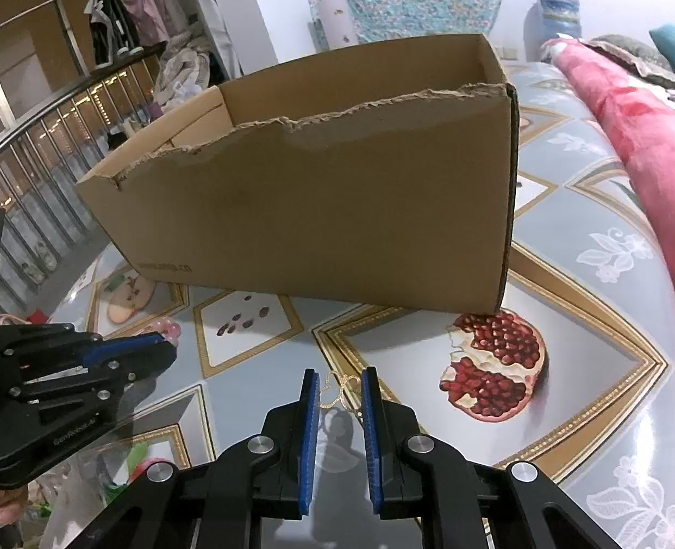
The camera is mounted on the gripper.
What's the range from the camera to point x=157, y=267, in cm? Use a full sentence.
Along the camera's viewing axis, point x=157, y=267 is 24 centimeters out.
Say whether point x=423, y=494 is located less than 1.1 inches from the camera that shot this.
no
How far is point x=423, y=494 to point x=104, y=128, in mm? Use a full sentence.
Going straight from point x=423, y=494 to point x=104, y=128 covers 2940 millimeters.
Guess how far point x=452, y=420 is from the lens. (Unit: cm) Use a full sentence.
The distance from the camera to point x=452, y=420 is 13 centimeters.
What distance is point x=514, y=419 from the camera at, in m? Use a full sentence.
Point x=514, y=419 appears at a camera distance of 0.12 meters.
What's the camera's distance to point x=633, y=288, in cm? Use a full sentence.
The range from the camera to point x=633, y=288 is 13 centimeters.
